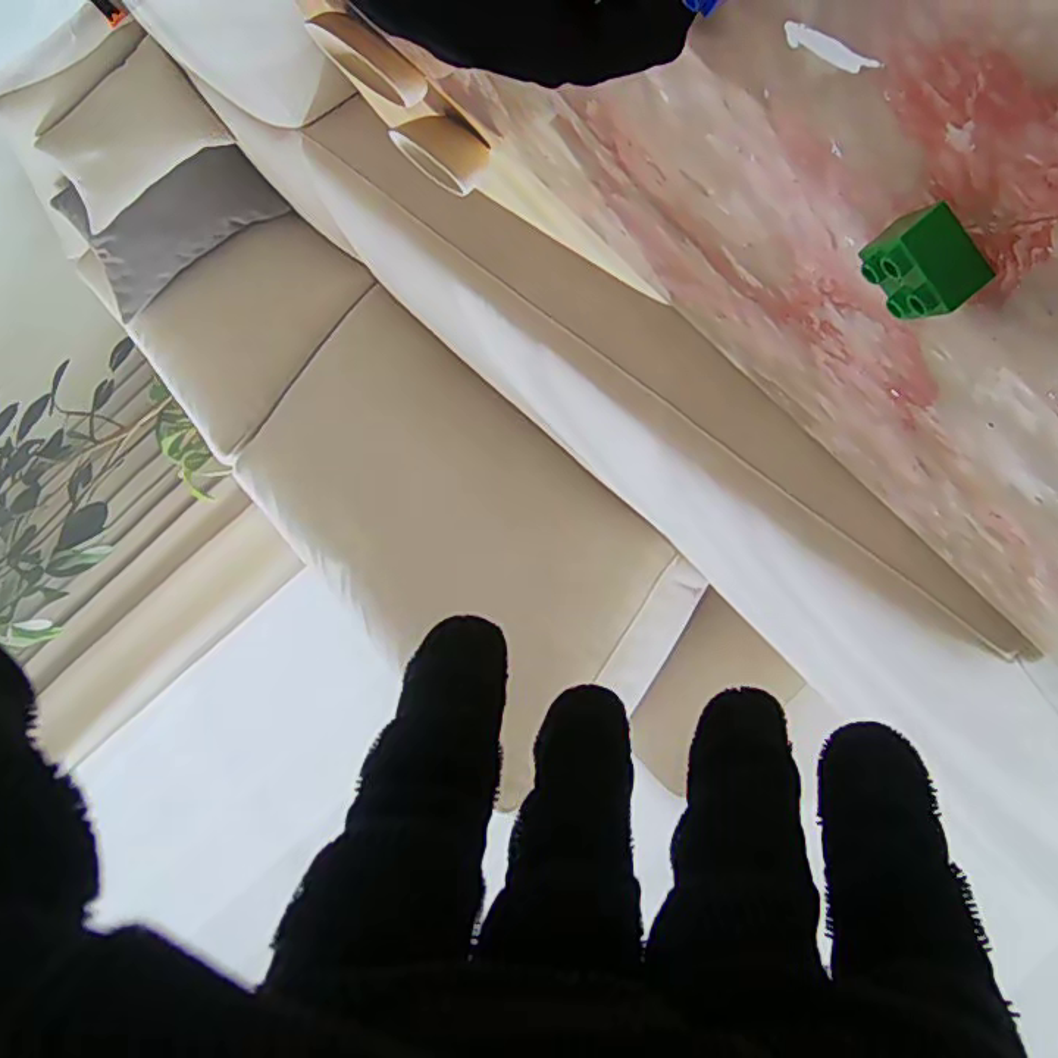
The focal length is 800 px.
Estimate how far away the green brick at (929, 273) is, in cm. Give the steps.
Actual size ≈ 3.5 cm
Endpoints: (893, 223), (956, 310)
Size in the image = √((956 - 893)² + (310 - 223)²) = 107 px
Distance from the camera = focal length × actual size / size in the image = 800 × 3.5 / 107 = 26.2 cm
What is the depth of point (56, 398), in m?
0.764
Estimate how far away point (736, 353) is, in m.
0.548
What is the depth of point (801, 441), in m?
0.562
